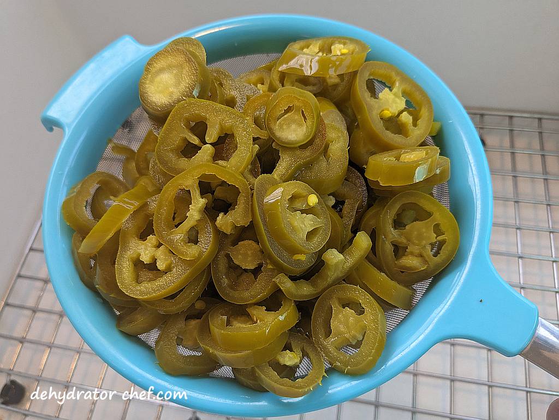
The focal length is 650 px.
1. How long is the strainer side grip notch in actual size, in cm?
5.3
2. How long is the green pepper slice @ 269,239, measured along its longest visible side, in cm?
3.0
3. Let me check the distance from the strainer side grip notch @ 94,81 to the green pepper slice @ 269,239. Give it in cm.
9.8
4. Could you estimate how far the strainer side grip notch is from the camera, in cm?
24.0
